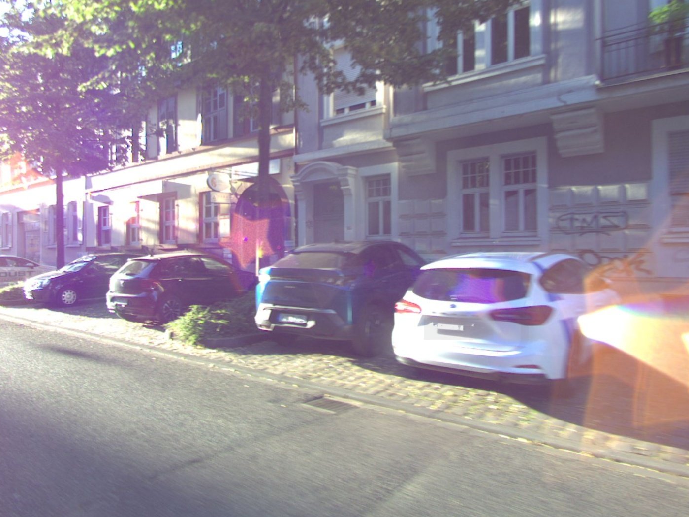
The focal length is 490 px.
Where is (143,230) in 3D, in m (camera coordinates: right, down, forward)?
(-8.78, -1.21, 20.73)

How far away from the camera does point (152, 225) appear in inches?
799

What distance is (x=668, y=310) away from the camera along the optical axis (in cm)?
996

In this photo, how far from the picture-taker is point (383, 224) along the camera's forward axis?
13.9m

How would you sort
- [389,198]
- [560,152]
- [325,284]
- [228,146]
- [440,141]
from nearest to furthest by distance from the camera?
1. [325,284]
2. [560,152]
3. [440,141]
4. [389,198]
5. [228,146]

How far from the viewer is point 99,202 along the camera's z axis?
23.2 meters

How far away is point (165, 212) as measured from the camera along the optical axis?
20.2 meters

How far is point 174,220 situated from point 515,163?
567 inches

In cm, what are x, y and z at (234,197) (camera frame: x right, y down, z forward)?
(-395, -211, 1723)

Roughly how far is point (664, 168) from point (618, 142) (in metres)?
0.94

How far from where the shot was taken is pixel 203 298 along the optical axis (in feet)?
34.9

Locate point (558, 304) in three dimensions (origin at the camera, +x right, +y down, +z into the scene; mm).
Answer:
(2066, 430, 5030)

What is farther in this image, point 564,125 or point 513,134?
point 513,134

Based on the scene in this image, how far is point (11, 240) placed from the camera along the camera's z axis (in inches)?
1187

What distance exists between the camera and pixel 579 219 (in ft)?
35.3

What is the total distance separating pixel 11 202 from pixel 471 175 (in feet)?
101

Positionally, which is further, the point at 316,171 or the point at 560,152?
the point at 316,171

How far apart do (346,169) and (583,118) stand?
19.4 feet

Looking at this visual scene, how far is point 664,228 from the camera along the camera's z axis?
10.0 m

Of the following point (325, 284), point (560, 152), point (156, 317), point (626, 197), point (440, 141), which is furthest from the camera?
point (440, 141)

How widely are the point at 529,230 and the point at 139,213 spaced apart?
684 inches

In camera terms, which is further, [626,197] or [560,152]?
[560,152]

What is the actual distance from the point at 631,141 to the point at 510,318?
743 cm
